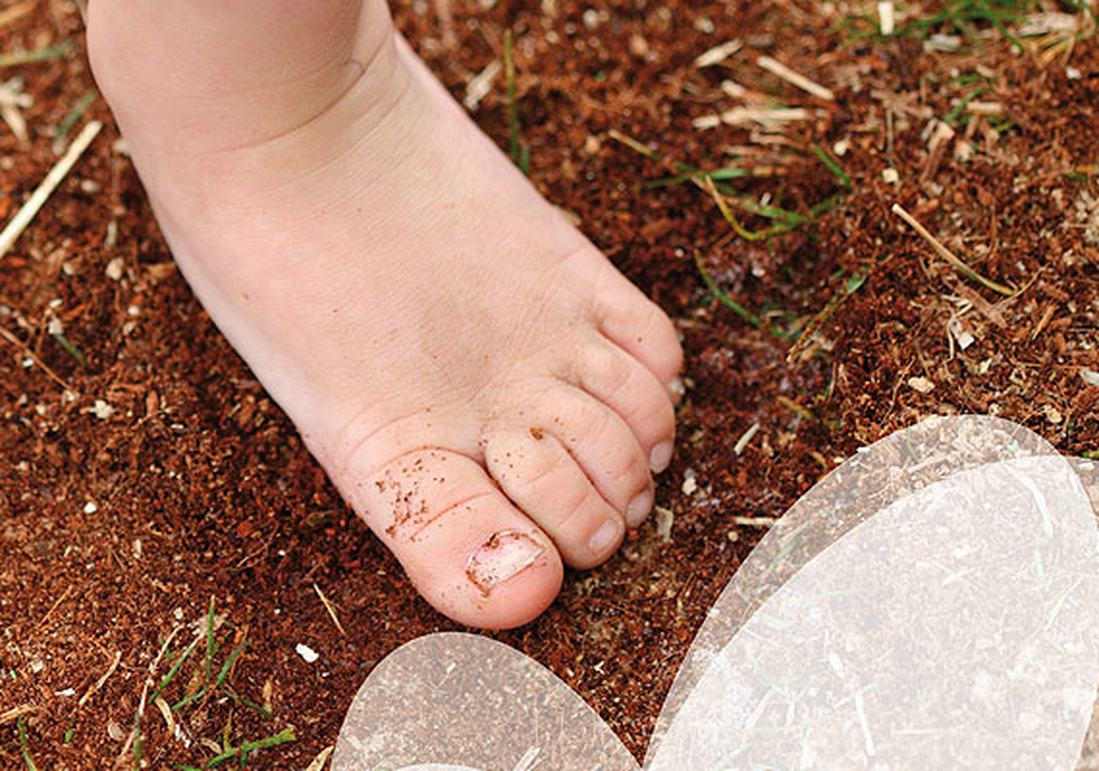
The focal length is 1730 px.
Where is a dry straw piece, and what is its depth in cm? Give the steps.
Pixel: (795, 78)
Endpoints: (758, 58), (833, 99)
Size in the image = √((833 - 758)² + (99 - 58)²) = 85 px
Actual size ≈ 1.4 cm
Depth = focal length × actual size / size in the image = 1730 × 1.4 / 85 = 28.5 cm
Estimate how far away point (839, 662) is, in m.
0.227
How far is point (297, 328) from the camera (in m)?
0.252
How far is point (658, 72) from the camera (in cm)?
29.0
